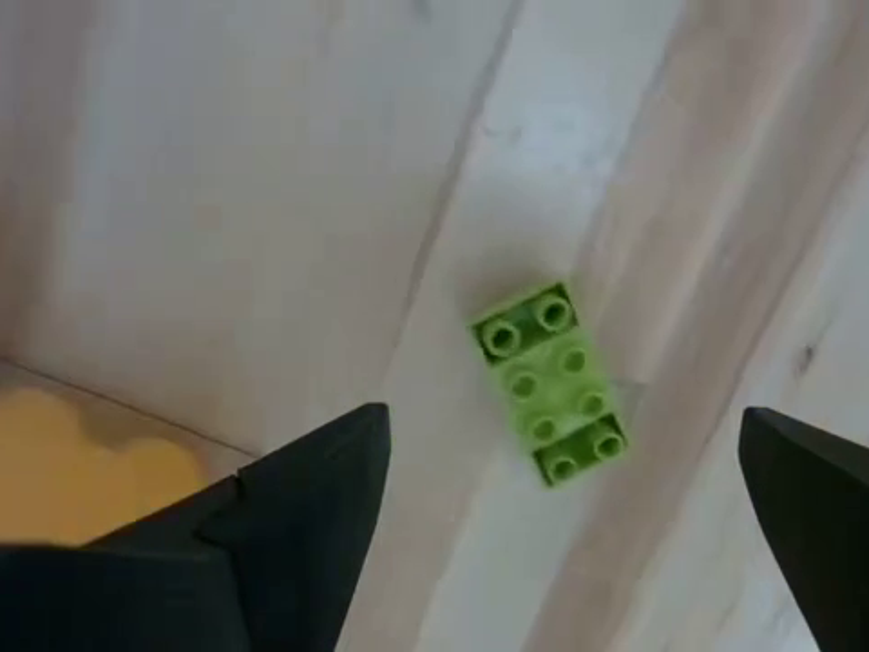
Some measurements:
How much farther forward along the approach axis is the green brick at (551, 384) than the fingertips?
about 6.2 cm
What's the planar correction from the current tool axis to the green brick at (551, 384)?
right 0.1 cm / down 2.0 cm
